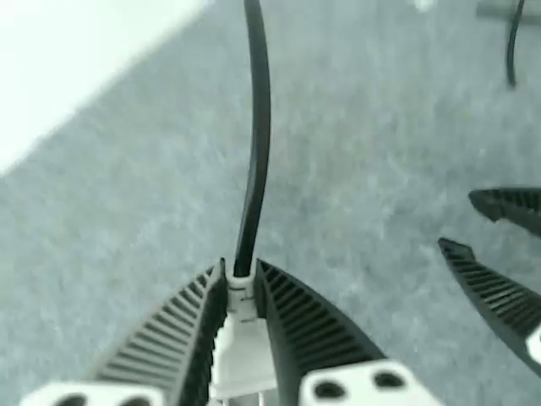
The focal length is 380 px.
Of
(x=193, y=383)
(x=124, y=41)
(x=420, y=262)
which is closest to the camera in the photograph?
(x=193, y=383)

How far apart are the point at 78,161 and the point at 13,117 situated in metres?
0.076

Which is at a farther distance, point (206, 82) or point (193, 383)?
point (206, 82)

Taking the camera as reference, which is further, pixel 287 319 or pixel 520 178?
pixel 520 178

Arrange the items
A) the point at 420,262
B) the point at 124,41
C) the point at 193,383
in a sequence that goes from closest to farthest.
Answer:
the point at 193,383 → the point at 420,262 → the point at 124,41

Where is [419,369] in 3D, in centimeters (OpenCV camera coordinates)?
(9.4, 10.2, 23.8)

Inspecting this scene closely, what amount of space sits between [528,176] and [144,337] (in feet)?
0.886

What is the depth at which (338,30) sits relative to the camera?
0.310 metres

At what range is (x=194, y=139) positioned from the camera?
30.9 centimetres

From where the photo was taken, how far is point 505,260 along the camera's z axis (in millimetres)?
247

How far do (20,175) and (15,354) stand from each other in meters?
0.147

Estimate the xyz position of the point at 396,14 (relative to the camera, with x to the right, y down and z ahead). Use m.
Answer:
(0.102, -0.152, 0.305)

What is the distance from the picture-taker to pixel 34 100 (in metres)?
0.337

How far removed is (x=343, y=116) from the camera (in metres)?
0.292

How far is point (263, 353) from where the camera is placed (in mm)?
125

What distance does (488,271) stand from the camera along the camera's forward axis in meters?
0.161

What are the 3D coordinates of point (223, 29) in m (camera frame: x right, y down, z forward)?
(-0.038, -0.151, 0.329)

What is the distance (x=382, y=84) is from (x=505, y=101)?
8.6cm

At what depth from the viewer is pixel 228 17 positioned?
13.02 inches

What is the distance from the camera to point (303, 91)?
0.992 feet

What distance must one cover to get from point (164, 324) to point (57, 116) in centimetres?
31.0

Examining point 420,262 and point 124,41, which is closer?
point 420,262

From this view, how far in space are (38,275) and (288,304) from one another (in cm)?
27.6
